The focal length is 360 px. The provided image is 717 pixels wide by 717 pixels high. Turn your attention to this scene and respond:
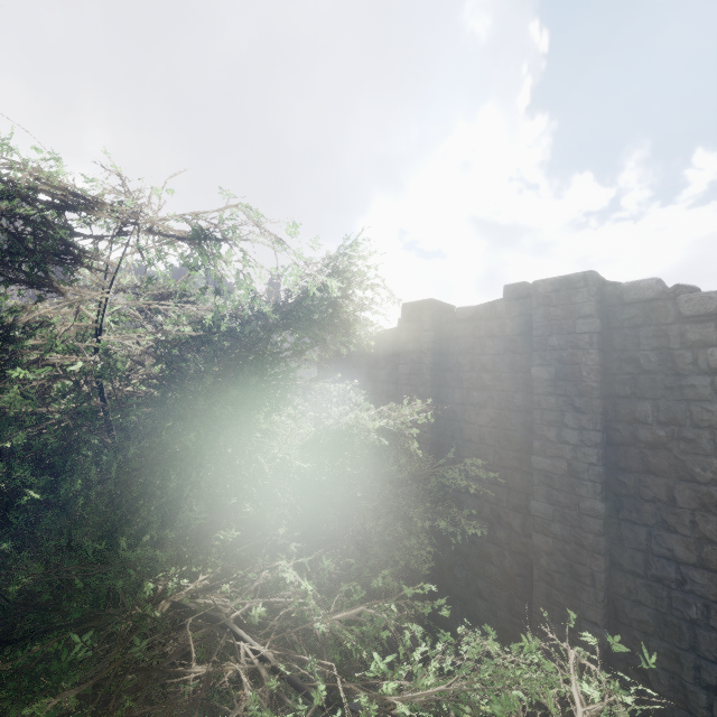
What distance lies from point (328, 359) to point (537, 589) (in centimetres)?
1005

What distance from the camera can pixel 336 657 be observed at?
2.56 meters

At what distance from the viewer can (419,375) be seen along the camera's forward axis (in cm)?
1086

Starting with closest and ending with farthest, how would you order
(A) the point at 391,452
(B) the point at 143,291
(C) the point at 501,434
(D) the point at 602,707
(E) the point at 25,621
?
1. (D) the point at 602,707
2. (E) the point at 25,621
3. (A) the point at 391,452
4. (B) the point at 143,291
5. (C) the point at 501,434

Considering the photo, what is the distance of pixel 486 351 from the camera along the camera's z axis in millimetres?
9648

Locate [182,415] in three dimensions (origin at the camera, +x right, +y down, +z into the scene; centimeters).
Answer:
(-178, 57, 362)

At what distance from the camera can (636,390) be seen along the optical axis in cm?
705

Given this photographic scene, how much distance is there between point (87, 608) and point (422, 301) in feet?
32.9

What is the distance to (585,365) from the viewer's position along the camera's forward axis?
7434 millimetres

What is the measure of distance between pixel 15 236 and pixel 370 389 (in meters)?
11.5

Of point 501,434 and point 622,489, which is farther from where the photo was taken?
point 501,434

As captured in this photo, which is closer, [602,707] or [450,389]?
[602,707]

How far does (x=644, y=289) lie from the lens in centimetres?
709

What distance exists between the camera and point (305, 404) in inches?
252

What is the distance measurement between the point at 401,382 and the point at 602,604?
6.85 meters

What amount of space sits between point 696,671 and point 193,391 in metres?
9.14

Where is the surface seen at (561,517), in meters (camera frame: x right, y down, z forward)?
(4.23, 3.30, 7.46)

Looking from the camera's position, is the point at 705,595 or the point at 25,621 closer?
the point at 25,621

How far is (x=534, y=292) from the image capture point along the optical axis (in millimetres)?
8398

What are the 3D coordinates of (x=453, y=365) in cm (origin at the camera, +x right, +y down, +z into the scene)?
(275, 21, 1043)

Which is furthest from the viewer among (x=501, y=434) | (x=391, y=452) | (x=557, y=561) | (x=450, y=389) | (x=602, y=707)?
(x=450, y=389)

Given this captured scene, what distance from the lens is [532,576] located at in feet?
26.7

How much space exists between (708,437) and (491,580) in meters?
5.64
